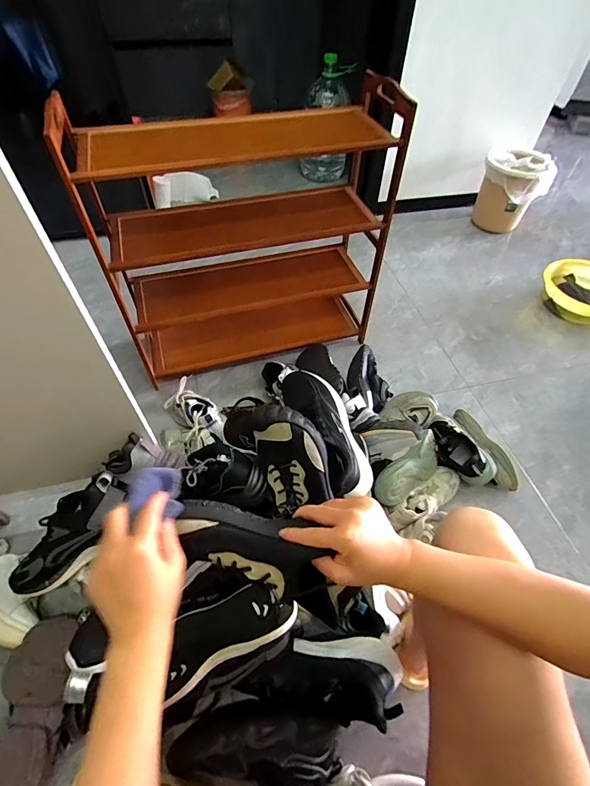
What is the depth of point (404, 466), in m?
0.823
